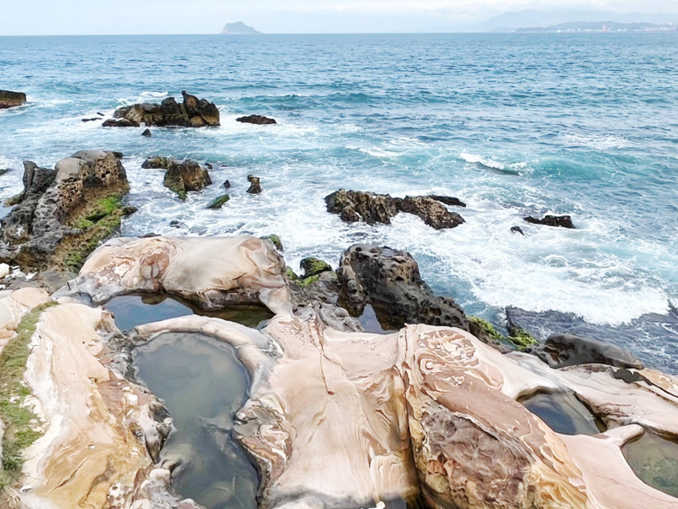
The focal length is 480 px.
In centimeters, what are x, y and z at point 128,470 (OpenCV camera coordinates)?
(-274, 281, 631)

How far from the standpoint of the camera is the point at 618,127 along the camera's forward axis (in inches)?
1314

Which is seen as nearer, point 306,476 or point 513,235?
point 306,476

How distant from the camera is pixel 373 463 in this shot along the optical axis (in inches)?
263

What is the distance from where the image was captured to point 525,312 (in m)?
13.5

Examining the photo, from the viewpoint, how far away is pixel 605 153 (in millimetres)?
27406

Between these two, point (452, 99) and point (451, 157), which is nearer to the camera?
point (451, 157)

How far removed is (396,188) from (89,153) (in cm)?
1310

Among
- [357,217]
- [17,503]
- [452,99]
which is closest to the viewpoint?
[17,503]

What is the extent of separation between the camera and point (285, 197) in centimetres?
2114

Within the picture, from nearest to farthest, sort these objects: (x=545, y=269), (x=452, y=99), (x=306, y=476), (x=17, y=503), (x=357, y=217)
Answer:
(x=17, y=503) → (x=306, y=476) → (x=545, y=269) → (x=357, y=217) → (x=452, y=99)

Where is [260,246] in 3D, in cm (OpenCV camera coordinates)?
(-196, -21, 1213)

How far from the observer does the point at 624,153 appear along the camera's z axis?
27088 millimetres

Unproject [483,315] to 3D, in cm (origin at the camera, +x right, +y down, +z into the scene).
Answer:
(412, 174, 1358)

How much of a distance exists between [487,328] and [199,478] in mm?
8348

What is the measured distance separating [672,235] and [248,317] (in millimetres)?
16324

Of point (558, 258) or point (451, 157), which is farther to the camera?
point (451, 157)

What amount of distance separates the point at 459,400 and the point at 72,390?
18.1ft

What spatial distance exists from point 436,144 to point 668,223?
14.8m

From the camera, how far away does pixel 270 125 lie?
118 feet

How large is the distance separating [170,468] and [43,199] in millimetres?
13312

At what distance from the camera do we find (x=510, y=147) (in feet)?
97.1

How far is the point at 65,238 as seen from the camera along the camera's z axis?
1529cm
